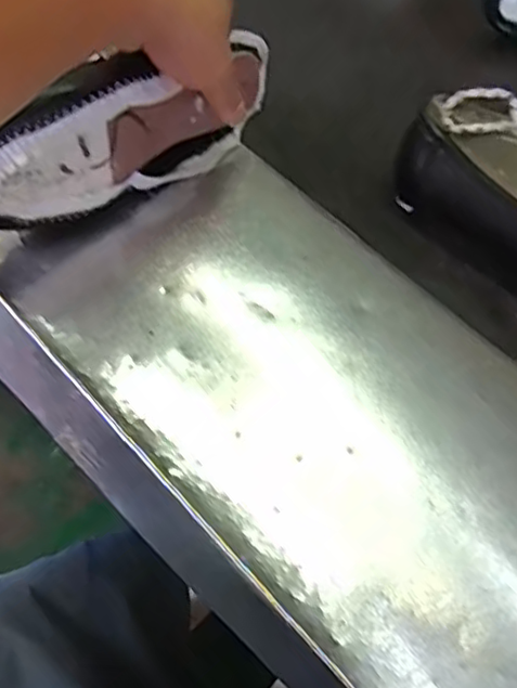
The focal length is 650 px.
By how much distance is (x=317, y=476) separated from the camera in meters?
0.36

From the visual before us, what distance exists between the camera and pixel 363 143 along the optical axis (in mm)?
590

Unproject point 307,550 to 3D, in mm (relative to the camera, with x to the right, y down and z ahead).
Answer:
(26, 110, 337)

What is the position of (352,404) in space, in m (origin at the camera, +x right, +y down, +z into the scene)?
(0.056, 0.037, 0.388)

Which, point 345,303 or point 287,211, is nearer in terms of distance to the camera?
point 345,303

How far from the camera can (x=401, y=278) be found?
0.45 m

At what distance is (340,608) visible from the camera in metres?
0.32

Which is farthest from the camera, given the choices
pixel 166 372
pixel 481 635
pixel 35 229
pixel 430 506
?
pixel 35 229

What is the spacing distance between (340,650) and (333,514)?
73mm

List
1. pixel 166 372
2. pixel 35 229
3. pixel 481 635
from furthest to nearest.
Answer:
1. pixel 35 229
2. pixel 166 372
3. pixel 481 635

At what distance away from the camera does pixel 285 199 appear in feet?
1.58

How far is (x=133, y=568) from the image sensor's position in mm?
562

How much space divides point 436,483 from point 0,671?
331 millimetres

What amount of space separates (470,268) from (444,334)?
127mm

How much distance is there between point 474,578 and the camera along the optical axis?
1.086 ft

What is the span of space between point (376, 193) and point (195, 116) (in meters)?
0.18

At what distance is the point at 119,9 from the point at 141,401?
20.4 cm

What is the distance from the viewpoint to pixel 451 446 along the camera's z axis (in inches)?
14.78

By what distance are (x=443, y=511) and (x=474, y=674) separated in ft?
0.28

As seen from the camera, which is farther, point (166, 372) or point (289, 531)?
point (166, 372)

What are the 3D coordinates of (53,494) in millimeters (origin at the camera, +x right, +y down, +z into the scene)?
(-335, 248, 1047)

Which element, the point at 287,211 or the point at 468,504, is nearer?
the point at 468,504

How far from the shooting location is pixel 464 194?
51.8 cm
